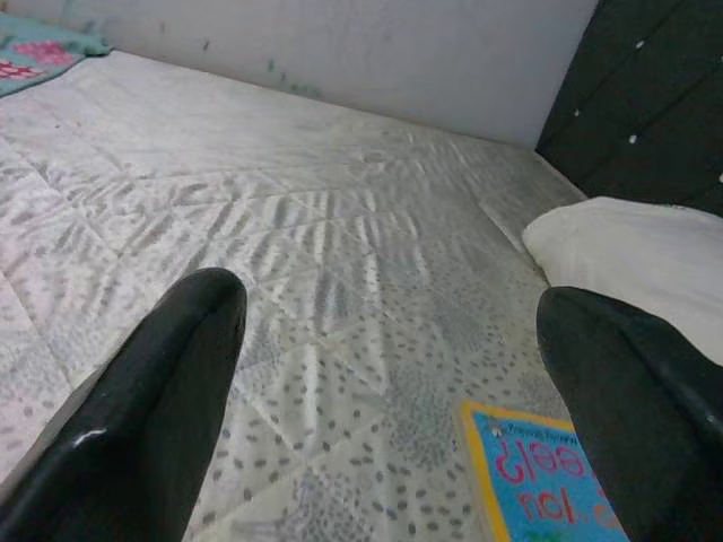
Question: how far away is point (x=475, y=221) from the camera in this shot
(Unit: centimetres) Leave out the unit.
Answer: 83.1

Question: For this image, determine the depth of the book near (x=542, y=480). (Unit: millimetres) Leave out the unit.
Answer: 362

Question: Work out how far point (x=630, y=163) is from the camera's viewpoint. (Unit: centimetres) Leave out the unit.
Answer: 100.5

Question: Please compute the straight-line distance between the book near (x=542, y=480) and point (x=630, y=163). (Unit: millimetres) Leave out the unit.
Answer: 876

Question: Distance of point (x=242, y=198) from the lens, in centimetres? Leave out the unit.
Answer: 66.8

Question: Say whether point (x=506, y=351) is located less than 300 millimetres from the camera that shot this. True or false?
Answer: false

